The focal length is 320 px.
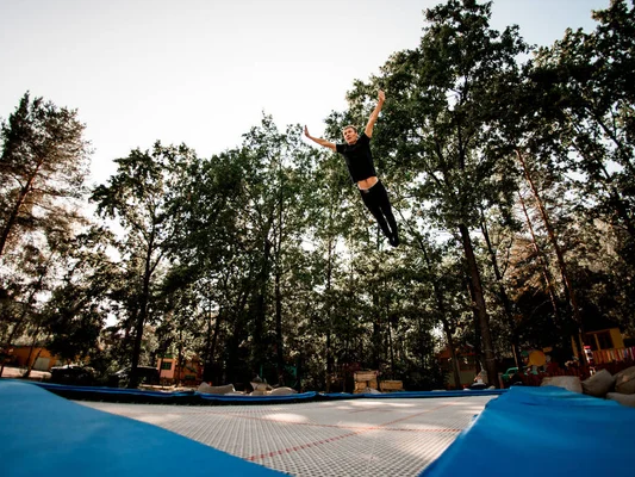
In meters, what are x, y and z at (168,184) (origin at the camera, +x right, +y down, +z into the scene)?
(-7.52, -2.73, 15.67)

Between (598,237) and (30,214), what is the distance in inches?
961

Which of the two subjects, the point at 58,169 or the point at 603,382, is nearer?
the point at 603,382

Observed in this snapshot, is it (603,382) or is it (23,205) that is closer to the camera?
(603,382)

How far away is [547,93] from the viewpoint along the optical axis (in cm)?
846

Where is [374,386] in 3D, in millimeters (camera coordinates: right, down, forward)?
(2227, 5851, 12626)

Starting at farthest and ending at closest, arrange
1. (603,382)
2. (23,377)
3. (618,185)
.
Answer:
1. (23,377)
2. (618,185)
3. (603,382)

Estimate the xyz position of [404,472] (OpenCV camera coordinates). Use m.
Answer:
(0.29, 0.78, 1.07)

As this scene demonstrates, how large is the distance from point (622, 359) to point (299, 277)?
1076cm

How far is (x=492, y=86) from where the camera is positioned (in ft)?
30.0

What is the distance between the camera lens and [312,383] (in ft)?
64.1

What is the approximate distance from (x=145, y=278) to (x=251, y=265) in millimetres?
4718

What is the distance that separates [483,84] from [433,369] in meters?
14.9

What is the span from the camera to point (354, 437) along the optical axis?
169cm

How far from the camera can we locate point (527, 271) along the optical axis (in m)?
17.5

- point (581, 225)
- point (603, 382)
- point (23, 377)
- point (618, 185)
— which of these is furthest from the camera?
point (23, 377)

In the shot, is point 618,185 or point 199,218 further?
point 199,218

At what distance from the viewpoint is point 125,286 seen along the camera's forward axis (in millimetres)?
15063

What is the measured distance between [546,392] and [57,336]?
61.0 ft

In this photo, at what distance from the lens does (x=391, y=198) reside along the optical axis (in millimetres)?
14391

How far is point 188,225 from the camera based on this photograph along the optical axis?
49.4ft

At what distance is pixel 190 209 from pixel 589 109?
661 inches

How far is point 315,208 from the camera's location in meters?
16.4
